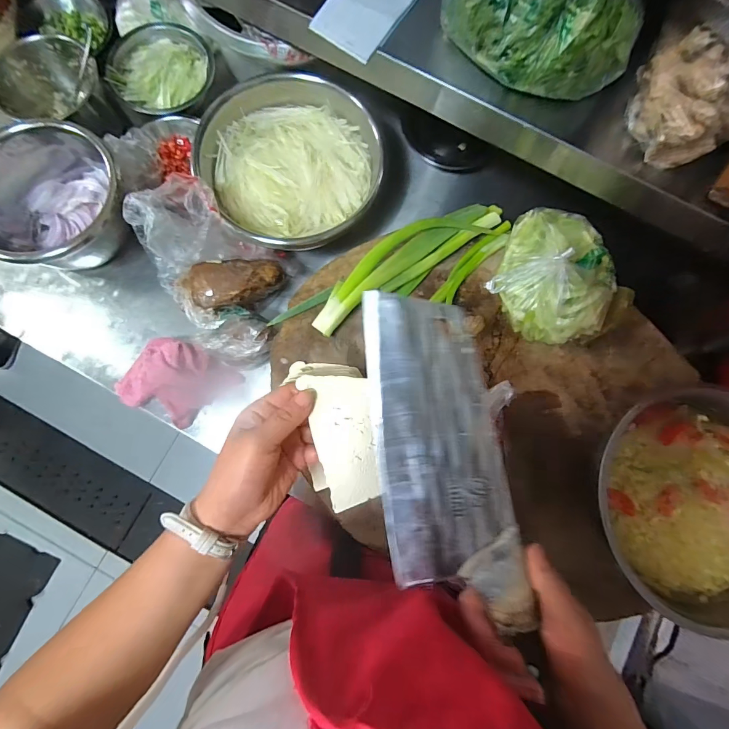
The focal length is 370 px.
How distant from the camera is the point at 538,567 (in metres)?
0.231

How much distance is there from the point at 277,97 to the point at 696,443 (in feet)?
2.415

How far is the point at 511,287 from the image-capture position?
44.0 cm

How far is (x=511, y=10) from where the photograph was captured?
350 mm

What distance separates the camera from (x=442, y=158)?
64.9 centimetres

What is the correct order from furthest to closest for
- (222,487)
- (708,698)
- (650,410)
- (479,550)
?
1. (708,698)
2. (650,410)
3. (222,487)
4. (479,550)

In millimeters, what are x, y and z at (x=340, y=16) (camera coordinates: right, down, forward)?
(-28, -403, 425)

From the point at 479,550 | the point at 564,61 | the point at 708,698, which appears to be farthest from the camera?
the point at 708,698

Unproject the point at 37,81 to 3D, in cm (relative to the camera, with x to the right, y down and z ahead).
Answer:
(-52.7, -45.5, 59.0)

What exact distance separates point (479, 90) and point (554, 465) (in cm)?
46.9

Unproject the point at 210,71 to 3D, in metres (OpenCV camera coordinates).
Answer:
(-0.257, -0.489, 0.612)

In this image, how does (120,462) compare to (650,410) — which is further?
(120,462)

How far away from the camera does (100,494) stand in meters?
1.265

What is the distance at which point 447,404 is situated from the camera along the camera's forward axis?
0.778 feet

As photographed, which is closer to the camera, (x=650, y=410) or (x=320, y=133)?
(x=650, y=410)

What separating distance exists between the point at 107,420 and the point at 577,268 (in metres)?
1.490

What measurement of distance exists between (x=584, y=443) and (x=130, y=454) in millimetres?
1416

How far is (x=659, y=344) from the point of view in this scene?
0.470 meters

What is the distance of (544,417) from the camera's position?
1.526 ft

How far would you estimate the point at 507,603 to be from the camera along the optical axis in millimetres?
226

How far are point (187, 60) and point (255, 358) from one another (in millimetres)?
520

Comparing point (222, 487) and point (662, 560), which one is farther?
point (662, 560)

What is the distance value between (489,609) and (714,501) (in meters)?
0.361
